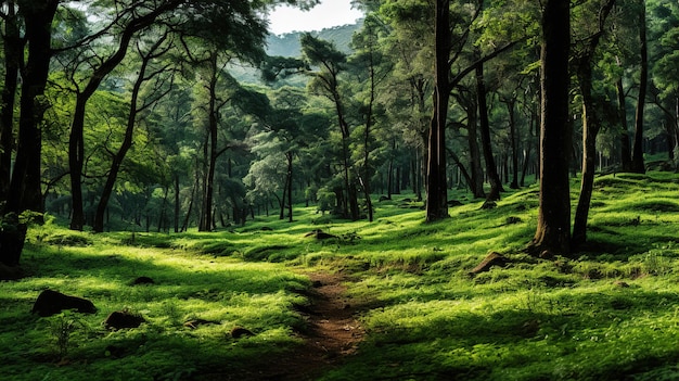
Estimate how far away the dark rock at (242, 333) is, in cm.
754.3
